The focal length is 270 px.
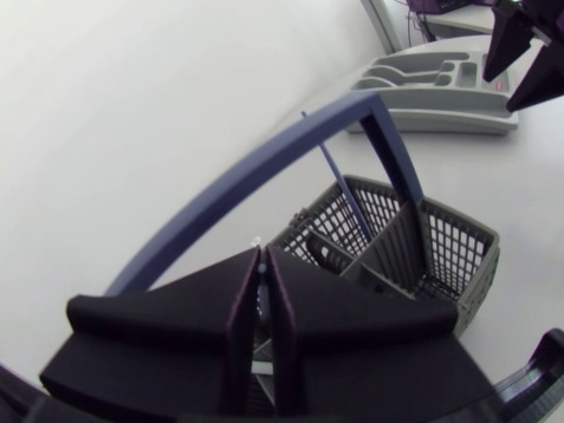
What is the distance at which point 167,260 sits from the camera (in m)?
0.099

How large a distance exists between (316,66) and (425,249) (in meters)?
0.816

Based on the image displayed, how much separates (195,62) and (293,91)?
1.087 ft

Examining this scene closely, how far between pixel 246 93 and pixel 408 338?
28.91 inches

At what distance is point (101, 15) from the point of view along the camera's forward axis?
385mm

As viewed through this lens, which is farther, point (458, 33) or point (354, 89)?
point (458, 33)

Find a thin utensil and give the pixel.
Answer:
(264, 299)

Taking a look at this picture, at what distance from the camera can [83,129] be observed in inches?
17.29

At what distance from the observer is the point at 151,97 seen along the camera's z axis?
0.524 meters

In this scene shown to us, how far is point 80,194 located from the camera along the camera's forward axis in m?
0.462

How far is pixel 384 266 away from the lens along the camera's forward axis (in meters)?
0.186

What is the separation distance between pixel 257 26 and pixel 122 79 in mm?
426

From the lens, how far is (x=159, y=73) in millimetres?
521

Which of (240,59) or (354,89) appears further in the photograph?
(240,59)

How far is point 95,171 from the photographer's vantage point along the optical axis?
1.560ft

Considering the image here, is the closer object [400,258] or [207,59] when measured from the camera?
[400,258]

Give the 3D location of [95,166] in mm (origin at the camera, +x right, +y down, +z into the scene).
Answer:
(-404, -93, 474)

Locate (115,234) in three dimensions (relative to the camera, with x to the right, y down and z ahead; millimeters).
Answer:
(-379, 59, 528)
